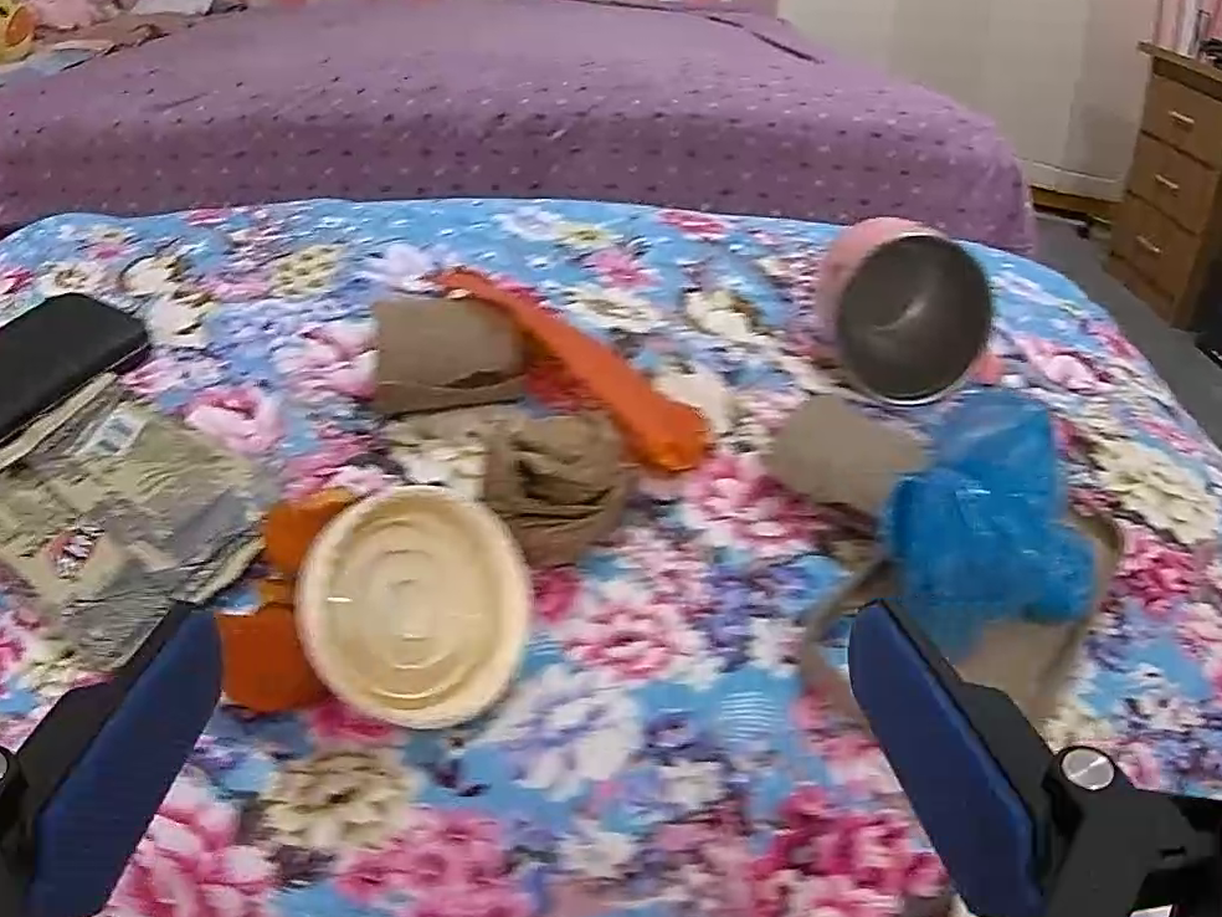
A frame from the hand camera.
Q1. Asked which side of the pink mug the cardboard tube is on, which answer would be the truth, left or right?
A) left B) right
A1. A) left

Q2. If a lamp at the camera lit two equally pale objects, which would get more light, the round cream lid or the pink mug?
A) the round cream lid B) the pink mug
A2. A) the round cream lid

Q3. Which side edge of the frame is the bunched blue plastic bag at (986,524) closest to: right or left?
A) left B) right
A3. B) right

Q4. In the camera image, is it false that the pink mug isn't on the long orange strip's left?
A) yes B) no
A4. B) no

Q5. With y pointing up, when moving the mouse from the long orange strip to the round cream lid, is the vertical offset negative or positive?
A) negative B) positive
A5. A) negative

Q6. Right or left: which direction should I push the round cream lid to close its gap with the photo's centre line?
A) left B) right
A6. B) right

